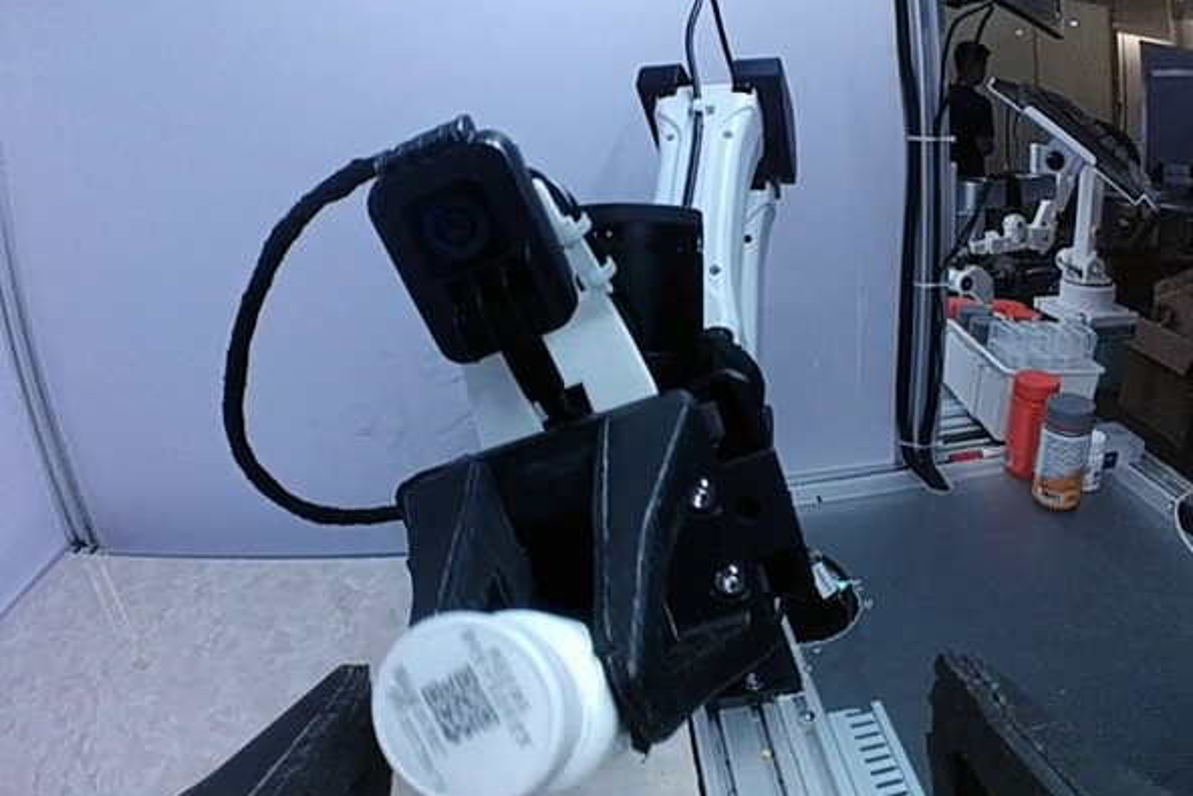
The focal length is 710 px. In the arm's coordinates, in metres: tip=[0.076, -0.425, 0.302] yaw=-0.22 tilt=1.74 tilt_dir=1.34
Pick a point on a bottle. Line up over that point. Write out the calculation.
Bottle: at (494, 708)
Going straight down, the gripper lands at: (656, 703)
Gap right in the image ≈ -0.018 m
Gap up in the image ≈ -0.014 m
Image right, in the arm's axes = (cos(yaw), sin(yaw)) = (cos(-0.22), sin(-0.22)) = (0.976, -0.218)
Image up, in the arm's axes = (-sin(yaw), cos(yaw)) = (0.218, 0.976)
Move = gap right × image right + gap up × image up = -0.018 × (0.976, -0.218) + (-0.014) × (0.218, 0.976) = (-0.021, -0.010) m
Target = tip + move = (0.076, -0.425) + (-0.021, -0.010) = (0.055, -0.435) m
Distance to move = √((-0.021)² + (-0.010)²) = 0.023 m
Lined up before the move (within 0.02 m)? 0.023 ≥ 0.02, so no
